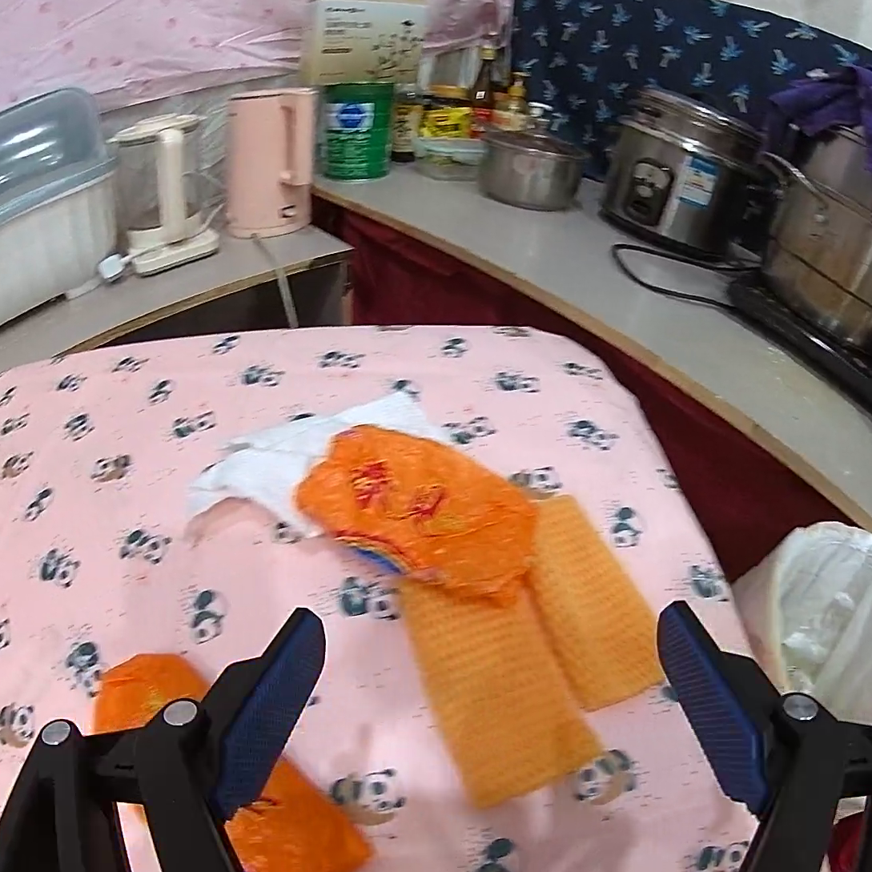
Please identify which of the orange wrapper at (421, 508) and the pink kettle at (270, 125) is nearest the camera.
The orange wrapper is in front.
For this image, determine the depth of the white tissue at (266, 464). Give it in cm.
27.2 cm, roughly.
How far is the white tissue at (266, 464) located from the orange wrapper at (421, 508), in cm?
I'd say 9.8 cm.
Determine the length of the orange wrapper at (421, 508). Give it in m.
0.128 m or so.
